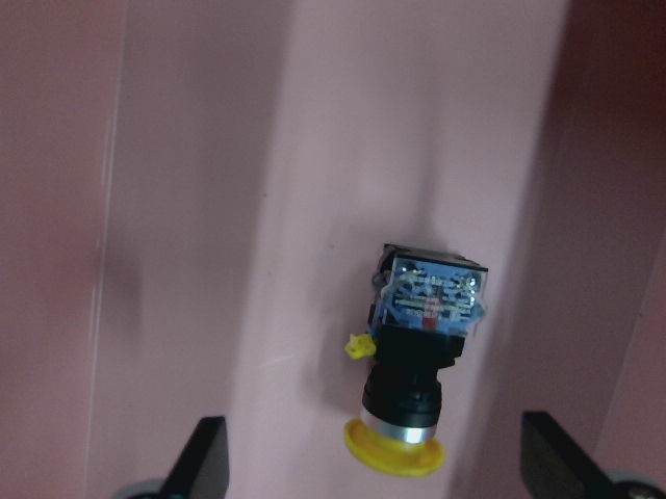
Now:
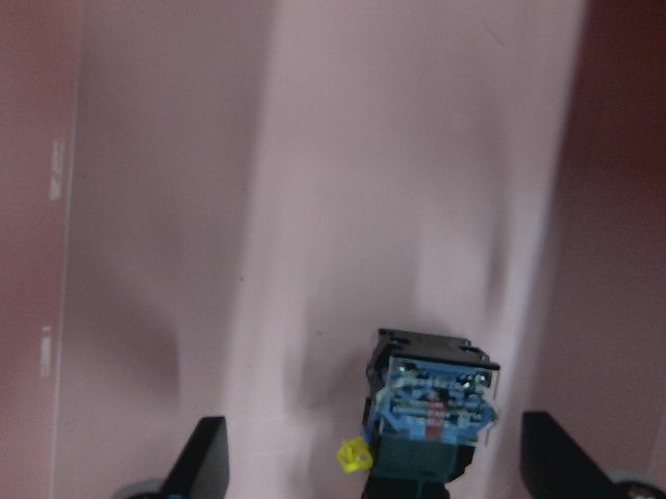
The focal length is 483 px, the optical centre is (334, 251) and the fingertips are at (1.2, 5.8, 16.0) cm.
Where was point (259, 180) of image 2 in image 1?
[283, 106]
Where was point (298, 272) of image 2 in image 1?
[315, 192]
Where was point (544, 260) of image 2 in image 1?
[532, 188]
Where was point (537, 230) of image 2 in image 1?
[527, 162]
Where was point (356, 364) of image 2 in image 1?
[363, 275]
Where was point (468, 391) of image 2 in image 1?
[460, 289]
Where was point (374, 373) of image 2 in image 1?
[379, 279]
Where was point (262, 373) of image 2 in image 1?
[281, 282]
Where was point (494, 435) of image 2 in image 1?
[481, 329]
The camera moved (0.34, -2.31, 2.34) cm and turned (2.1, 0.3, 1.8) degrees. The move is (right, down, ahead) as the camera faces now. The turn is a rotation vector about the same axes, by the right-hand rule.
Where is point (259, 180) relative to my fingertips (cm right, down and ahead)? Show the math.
Same point in image 1: (283, 106)
Lens distortion: small
Corrected for the turn = (283, 106) rotated by (-2.1, -0.3, -1.8) degrees = (277, 127)
Disparity in y = 127 - 180 = -53 px
Pixels from centre = 127 - 251 = -124 px
Depth = (focal length * move down - pixels from centre * move ahead) / disparity = (483 * (-2.31) - (-124) * 2.34) / (-53) = (-1115.73 - (-290.16)) / (-53) = -825.57 / (-53) = 15.6 cm
Right of the camera = (x - centre x) * depth / focal length = (259 - 334) * 15.6 / 483 = -2.4 cm
Down from the camera = (y - centre y) * depth / focal length = (180 - 251) * 15.6 / 483 = -2.3 cm
From the fingertips = (right, down, depth) - fingertips = (-2.4, -2.3, 15.6) - (1.2, 5.8, 16.0) = (-3.6, -8.1, -0.4) cm
Would closing now pinch that exact spot? no
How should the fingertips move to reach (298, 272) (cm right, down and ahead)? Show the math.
Same point in image 1: (315, 192)
Lens distortion: small
Corrected for the turn = (315, 192) rotated by (-2.1, -0.3, -1.8) degrees = (311, 211)
Disparity in y = 211 - 272 = -61 px
Pixels from centre = 211 - 251 = -40 px
Depth = (focal length * move down - pixels from centre * move ahead) / disparity = (483 * (-2.31) - (-40) * 2.34) / (-61) = (-1115.73 - (-93.6)) / (-61) = -1022.13 / (-61) = 16.8 cm
Right of the camera = (x - centre x) * depth / focal length = (298 - 334) * 16.8 / 483 = -1.3 cm
Down from the camera = (y - centre y) * depth / focal length = (272 - 251) * 16.8 / 483 = 0.7 cm
From the fingertips = (right, down, depth) - fingertips = (-1.3, 0.7, 16.8) - (1.2, 5.8, 16.0) = (-2.5, -5.1, 0.8) cm
Would closing now pinch that exact spot? no
